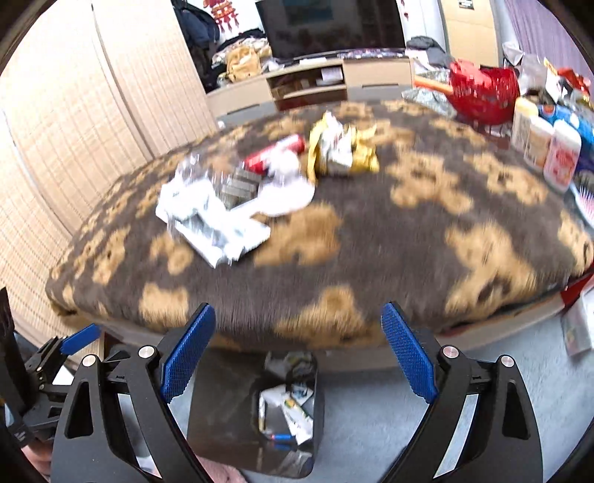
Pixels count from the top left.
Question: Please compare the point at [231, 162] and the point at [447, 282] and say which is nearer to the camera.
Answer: The point at [447, 282].

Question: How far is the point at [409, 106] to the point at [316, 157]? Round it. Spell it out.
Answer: Thirty-six centimetres.

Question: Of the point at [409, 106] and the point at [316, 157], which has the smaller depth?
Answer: The point at [316, 157].

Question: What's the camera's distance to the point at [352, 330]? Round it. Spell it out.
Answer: Seventeen centimetres.

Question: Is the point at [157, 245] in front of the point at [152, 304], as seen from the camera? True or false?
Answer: False.

